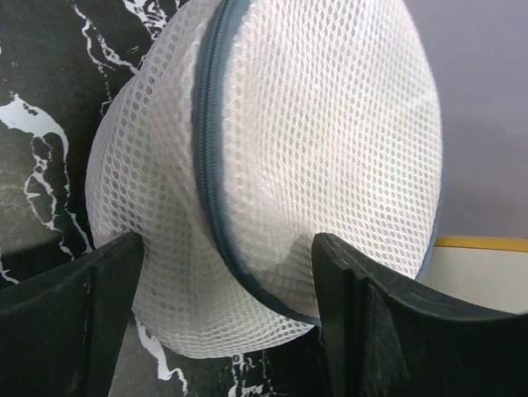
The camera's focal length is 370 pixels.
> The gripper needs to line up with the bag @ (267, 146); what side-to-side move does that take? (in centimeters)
With respect to the gripper tips, the lateral displacement of the bag is 1.6 cm to the right.
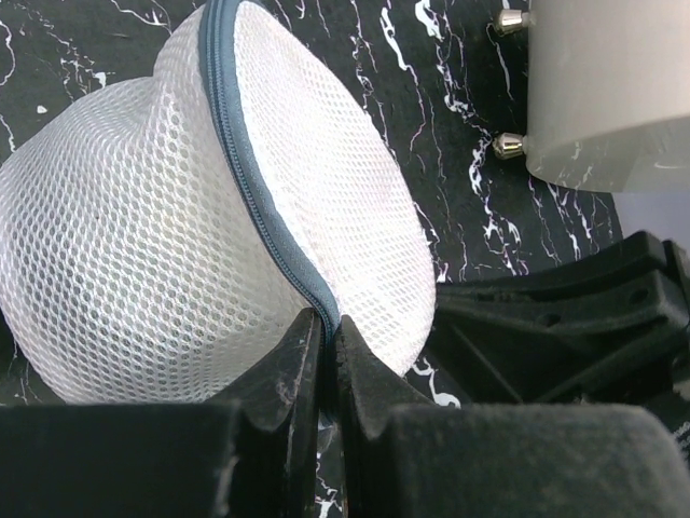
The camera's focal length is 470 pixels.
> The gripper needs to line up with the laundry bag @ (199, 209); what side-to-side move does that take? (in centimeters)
With respect to the gripper tips, the lateral displacement of the laundry bag is 4.0 cm to the left.
